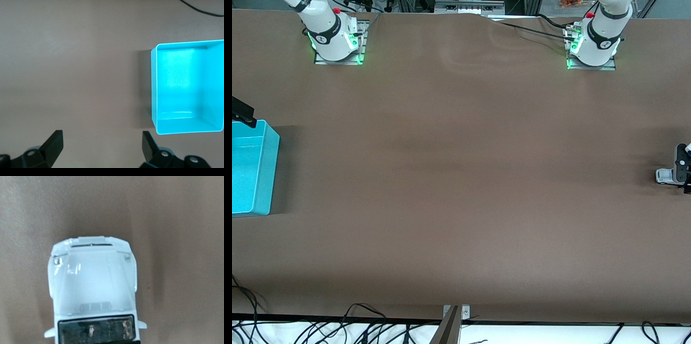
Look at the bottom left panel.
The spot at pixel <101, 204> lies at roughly 15.4 centimetres from the camera.
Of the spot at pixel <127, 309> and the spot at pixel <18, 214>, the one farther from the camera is the spot at pixel <18, 214>.
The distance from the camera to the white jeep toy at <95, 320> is 12.5 centimetres.
